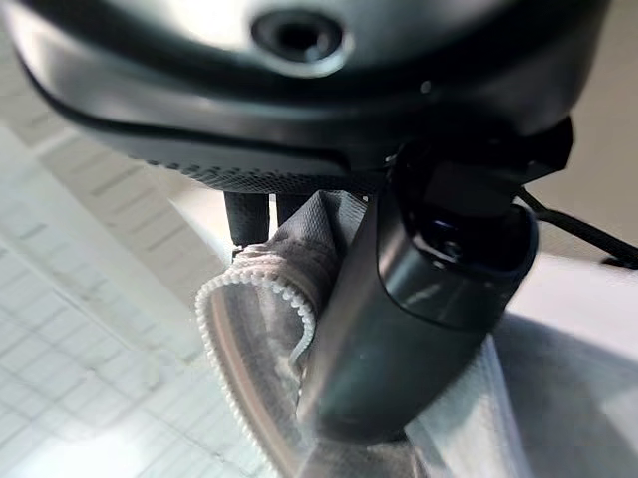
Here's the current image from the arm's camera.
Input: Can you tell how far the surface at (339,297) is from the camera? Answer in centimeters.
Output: 7.3
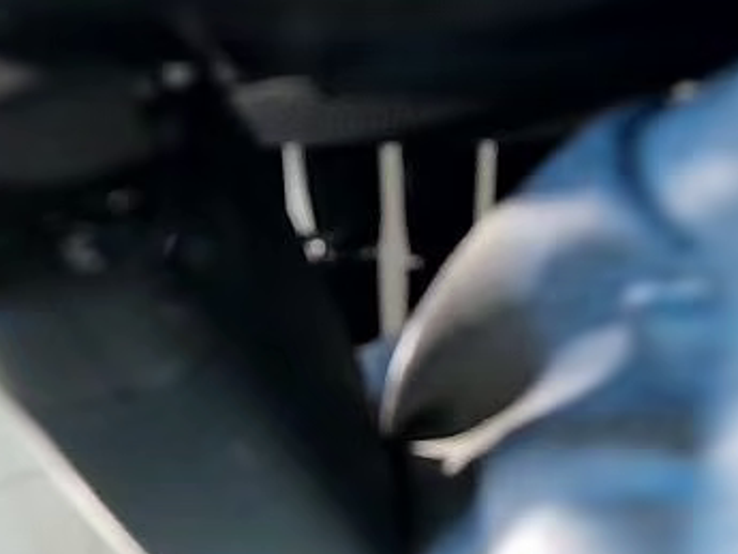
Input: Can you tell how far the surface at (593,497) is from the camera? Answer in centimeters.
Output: 6.8
